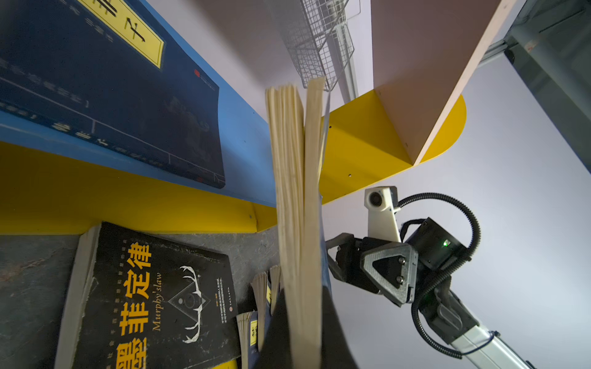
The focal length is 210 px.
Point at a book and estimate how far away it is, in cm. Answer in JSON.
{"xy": [150, 309], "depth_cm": 22.2}
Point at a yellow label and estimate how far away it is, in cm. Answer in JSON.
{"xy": [255, 322], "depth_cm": 35.2}
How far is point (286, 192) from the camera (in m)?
0.076
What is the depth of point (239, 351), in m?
0.305
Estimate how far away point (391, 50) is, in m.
0.305
